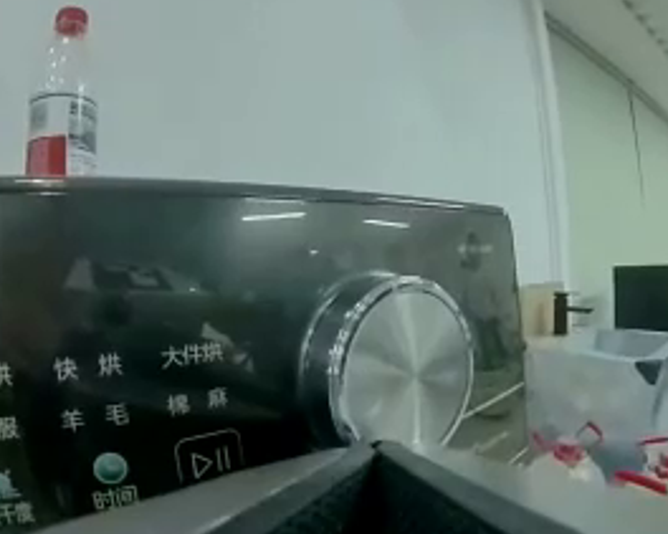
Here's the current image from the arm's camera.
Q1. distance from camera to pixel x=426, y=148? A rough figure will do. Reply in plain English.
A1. Pixel x=426, y=148 sits 113 cm from the camera.

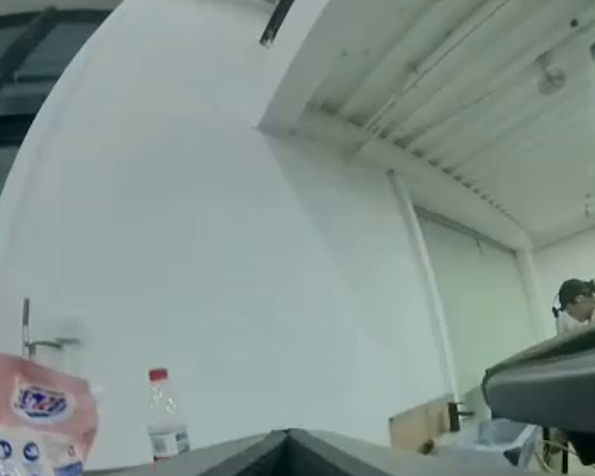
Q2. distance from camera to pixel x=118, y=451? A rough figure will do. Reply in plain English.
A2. Pixel x=118, y=451 sits 52 cm from the camera.

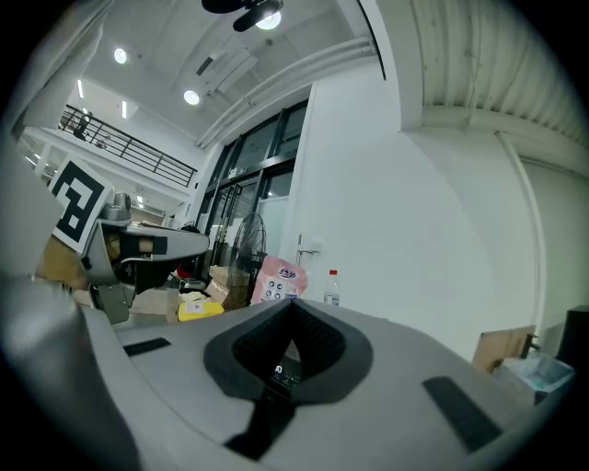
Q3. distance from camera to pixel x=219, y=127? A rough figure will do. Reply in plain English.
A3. Pixel x=219, y=127 sits 348 cm from the camera.

